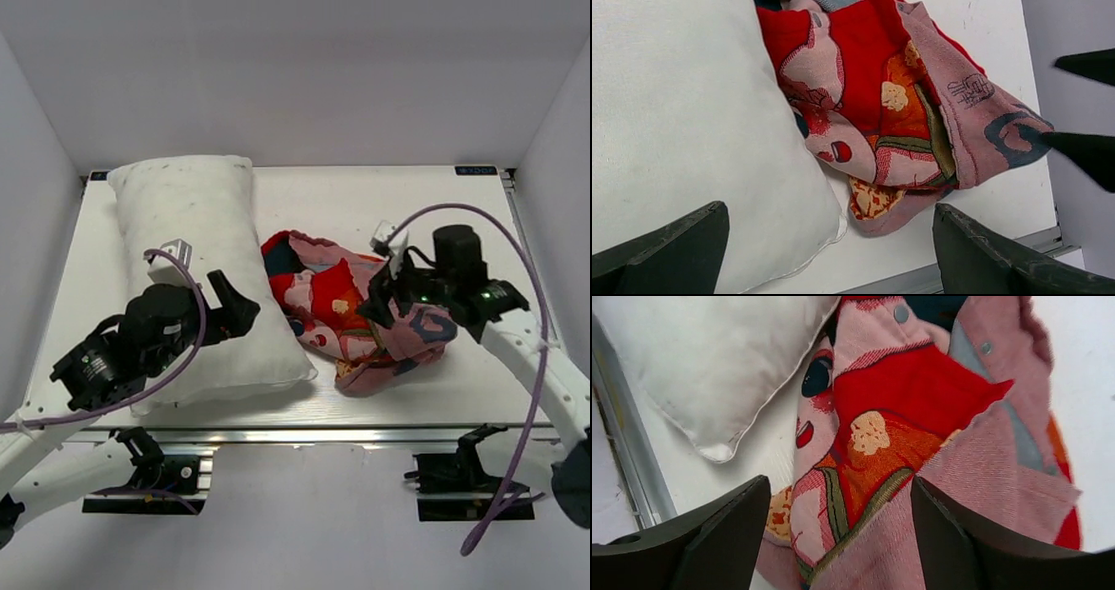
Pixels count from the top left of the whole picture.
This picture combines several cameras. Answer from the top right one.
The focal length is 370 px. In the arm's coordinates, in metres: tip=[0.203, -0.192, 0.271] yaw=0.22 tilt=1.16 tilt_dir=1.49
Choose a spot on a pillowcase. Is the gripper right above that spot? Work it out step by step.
Pillowcase: at (888, 108)
Spot straight below the gripper: (732, 221)
Gap right in the picture: about 0.164 m
Gap up in the picture: about 0.121 m
Picture right, in the arm's axes = (cos(yaw), sin(yaw)) = (cos(0.22), sin(0.22)) = (0.976, 0.218)
Picture up, in the arm's axes = (-sin(yaw), cos(yaw)) = (-0.218, 0.976)
Move = gap right * picture right + gap up * picture up = 0.164 * (0.976, 0.218) + 0.121 * (-0.218, 0.976) = (0.134, 0.154) m
Goal = tip + move = (0.203, -0.192) + (0.134, 0.154) = (0.337, -0.038) m
Distance to move = sqrt(0.134^2 + 0.154^2) = 0.204 m
Lined up (within 0.02 m)? 0.204 >= 0.02, so no
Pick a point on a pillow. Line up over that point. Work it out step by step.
Pillow: at (651, 99)
Spot straight below the gripper: (732, 221)
Gap right in the picture: about -0.059 m
Gap up in the picture: about 0.061 m
Picture right, in the arm's axes = (cos(yaw), sin(yaw)) = (cos(0.22), sin(0.22)) = (0.976, 0.218)
Picture up, in the arm's axes = (-sin(yaw), cos(yaw)) = (-0.218, 0.976)
Move = gap right * picture right + gap up * picture up = -0.059 * (0.976, 0.218) + 0.061 * (-0.218, 0.976) = (-0.071, 0.047) m
Goal = tip + move = (0.203, -0.192) + (-0.071, 0.047) = (0.132, -0.145) m
Distance to move = sqrt((-0.071)^2 + 0.047^2) = 0.085 m
Lined up already (within 0.02 m)? 0.085 >= 0.02, so no
